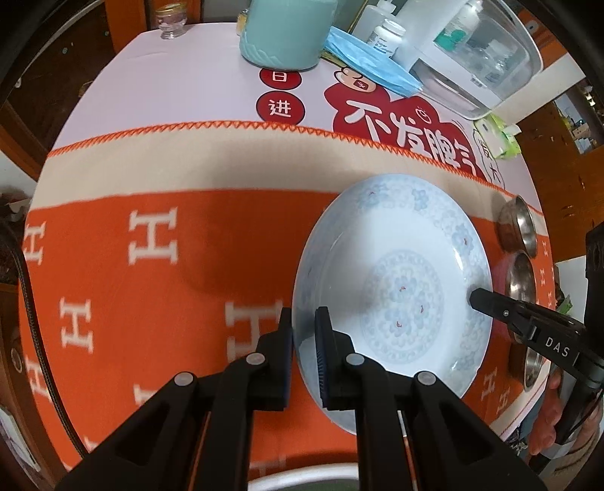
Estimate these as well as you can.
From the viewpoint of this photo, the spot at x=144, y=126 is 17 centimeters away.
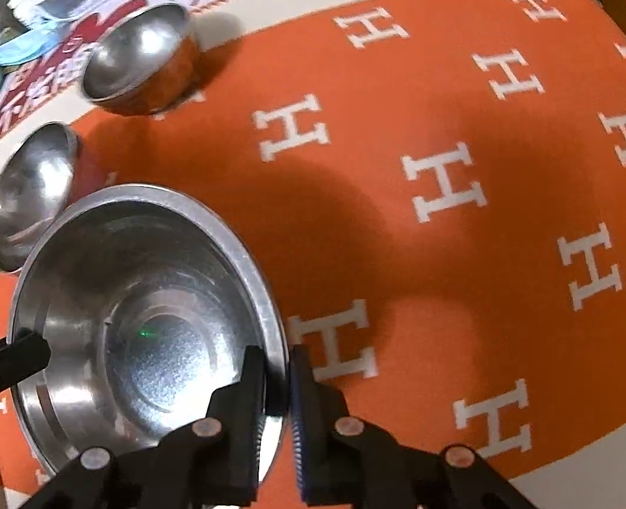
From the viewpoint of this photo, the spot at x=241, y=485 is 6 centimeters away.
